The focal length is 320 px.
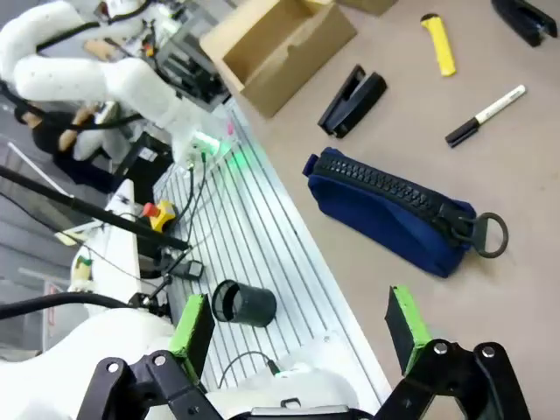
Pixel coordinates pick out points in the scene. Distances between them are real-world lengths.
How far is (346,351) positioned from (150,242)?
68.8cm

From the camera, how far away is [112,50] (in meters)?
2.58

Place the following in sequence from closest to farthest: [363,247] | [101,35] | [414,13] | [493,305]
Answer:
1. [493,305]
2. [363,247]
3. [414,13]
4. [101,35]

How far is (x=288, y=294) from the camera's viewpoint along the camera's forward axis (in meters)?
0.60

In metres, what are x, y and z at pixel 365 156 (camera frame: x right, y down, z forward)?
(0.118, -0.084, 0.424)

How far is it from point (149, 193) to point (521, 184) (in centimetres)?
258.4

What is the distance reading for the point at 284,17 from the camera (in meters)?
0.61

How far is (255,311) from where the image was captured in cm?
57.4

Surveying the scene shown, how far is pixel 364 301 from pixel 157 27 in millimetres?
2471

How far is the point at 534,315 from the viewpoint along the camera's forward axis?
22.7 centimetres

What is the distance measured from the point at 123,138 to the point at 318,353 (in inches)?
112.05

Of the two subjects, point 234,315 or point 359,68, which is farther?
point 234,315

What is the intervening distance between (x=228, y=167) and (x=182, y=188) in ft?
0.70

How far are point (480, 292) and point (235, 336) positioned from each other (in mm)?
514

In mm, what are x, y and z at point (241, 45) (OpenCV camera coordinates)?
(-86, -377, 629)

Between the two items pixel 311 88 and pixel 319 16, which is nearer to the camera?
pixel 319 16

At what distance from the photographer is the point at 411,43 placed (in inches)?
17.06

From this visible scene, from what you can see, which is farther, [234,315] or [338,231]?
[234,315]

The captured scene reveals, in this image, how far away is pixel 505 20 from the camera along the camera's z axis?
326 millimetres

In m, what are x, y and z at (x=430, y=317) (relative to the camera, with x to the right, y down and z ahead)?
(0.158, 0.105, 0.300)

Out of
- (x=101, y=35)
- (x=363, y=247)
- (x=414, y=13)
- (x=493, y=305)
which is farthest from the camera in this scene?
(x=101, y=35)

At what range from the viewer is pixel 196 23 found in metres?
2.16

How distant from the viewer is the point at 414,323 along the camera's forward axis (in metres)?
0.10
